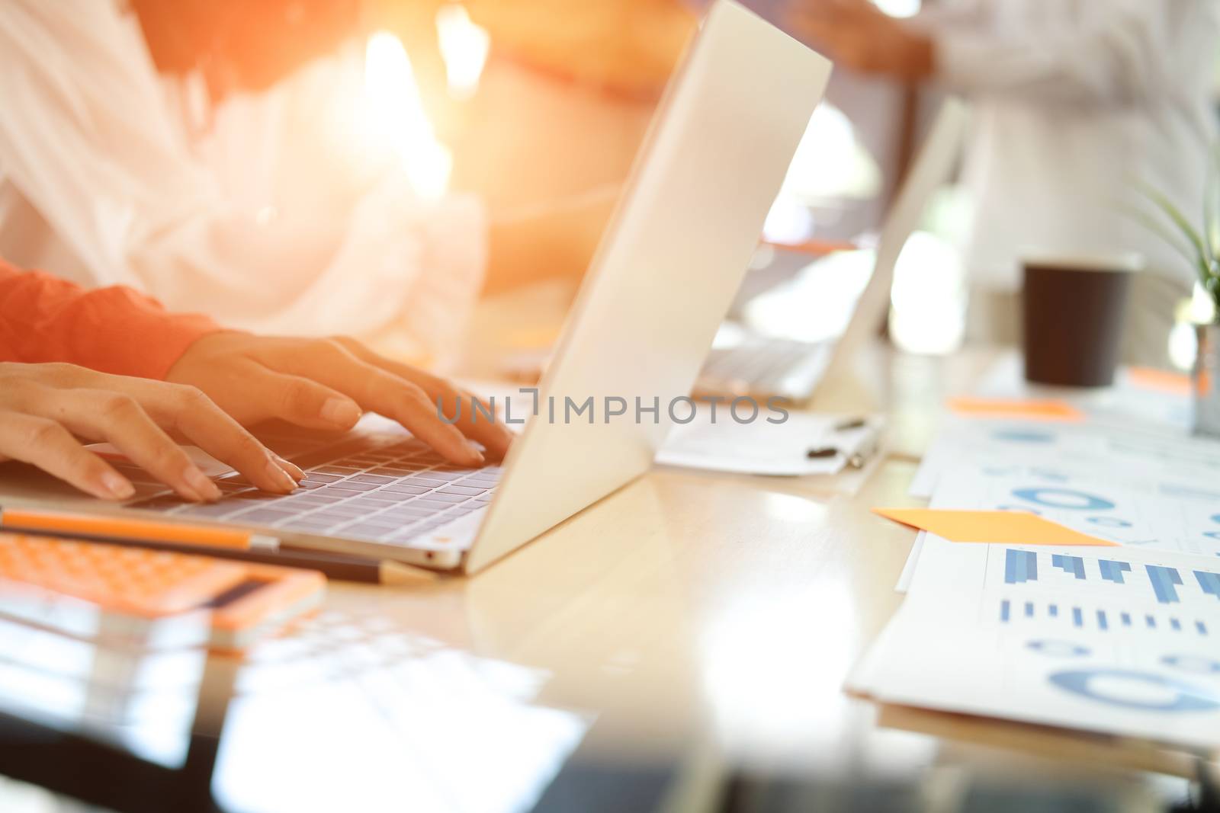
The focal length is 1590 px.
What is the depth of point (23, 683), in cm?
53.6
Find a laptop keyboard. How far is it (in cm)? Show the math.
Pixel: (351, 494)
Opposite edges: (132, 505), (494, 487)
Apparent size = √((494 - 132)² + (505 - 487)²) = 362 px
Actual size ≈ 15.4 cm
Depth = focal length · actual size / apparent size = 1590 · 15.4 / 362 = 67.6 cm
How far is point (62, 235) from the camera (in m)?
0.995
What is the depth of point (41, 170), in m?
0.983
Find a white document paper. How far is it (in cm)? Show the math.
Pixel: (772, 444)
Opposite edges: (662, 449), (878, 439)
Apparent size = √((878 - 662)² + (449 - 439)²) = 216 px
Actual size ≈ 11.7 cm
Depth = focal length · actual size / apparent size = 1590 · 11.7 / 216 = 86.1 cm
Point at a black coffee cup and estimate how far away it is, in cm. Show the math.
Pixel: (1075, 317)
Opposite edges: (1058, 385), (1092, 256)
Apparent size = √((1092 - 1058)² + (385 - 256)²) = 133 px
Actual size ≈ 9.3 cm
Depth = focal length · actual size / apparent size = 1590 · 9.3 / 133 = 111.2 cm
